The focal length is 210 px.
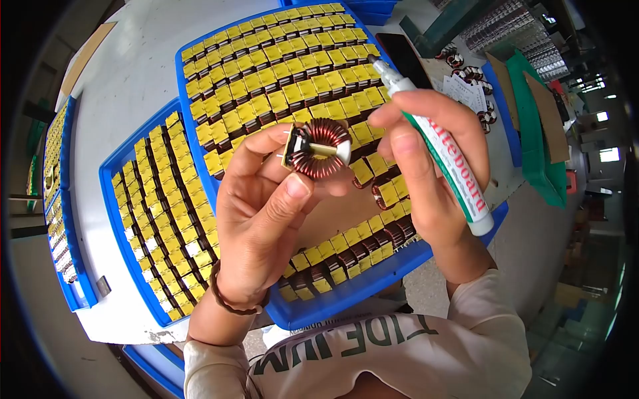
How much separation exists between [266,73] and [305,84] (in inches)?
2.00

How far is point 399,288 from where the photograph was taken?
40.1cm

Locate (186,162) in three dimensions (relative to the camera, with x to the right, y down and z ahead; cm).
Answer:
(-18.9, -5.1, 23.2)

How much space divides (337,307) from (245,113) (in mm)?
249

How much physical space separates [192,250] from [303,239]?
158 mm

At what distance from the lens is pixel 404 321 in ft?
0.667

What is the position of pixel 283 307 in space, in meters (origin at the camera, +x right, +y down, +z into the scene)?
(-0.052, 0.136, 0.231)

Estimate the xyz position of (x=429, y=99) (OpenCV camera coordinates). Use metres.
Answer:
(0.047, -0.045, 0.077)

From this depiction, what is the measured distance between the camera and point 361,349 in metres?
0.189

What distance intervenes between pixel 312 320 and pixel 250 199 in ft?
0.553

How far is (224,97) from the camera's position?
0.199 meters

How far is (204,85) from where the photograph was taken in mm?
195

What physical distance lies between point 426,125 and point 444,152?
17 millimetres

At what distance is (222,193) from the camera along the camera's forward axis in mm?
130

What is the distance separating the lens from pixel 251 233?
0.386 ft

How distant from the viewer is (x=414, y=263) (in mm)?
239

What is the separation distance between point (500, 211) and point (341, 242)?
769 millimetres

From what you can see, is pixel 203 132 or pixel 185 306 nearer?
pixel 203 132

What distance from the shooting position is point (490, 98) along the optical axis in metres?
0.380

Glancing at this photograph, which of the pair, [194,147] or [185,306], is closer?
[194,147]
